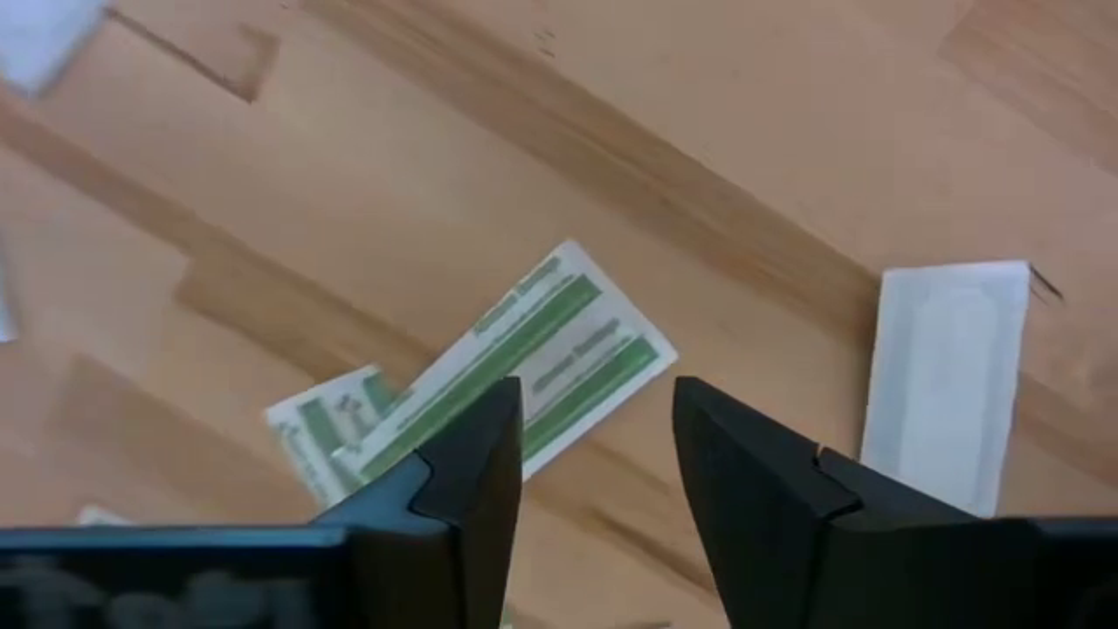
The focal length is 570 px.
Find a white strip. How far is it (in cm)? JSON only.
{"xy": [952, 374], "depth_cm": 13.3}
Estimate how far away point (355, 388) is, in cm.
15.2
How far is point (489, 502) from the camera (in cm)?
7.2
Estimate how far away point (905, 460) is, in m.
0.140
